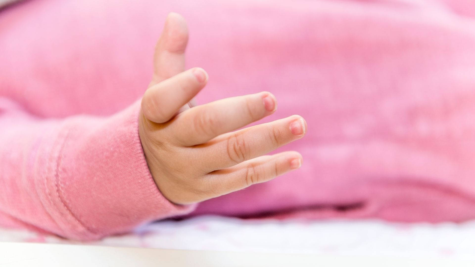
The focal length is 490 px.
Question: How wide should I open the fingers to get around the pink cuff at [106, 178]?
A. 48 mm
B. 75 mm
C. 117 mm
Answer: A

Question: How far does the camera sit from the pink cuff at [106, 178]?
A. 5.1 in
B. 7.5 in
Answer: B

